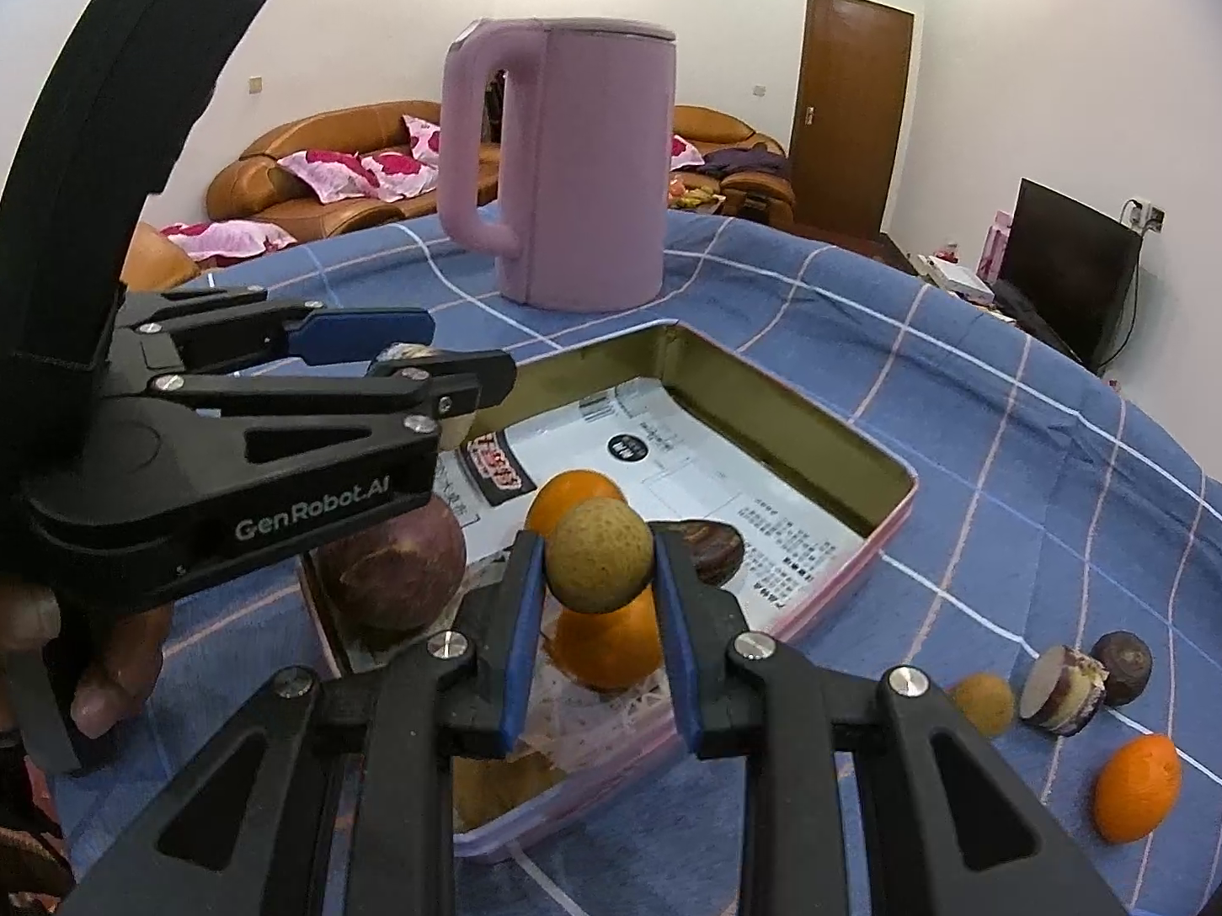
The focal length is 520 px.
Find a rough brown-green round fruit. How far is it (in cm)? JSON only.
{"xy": [599, 549], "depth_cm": 10.9}
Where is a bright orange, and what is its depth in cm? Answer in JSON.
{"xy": [609, 652], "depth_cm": 13.8}
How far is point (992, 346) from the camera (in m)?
0.269
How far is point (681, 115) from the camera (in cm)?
334.9
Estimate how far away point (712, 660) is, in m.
0.075
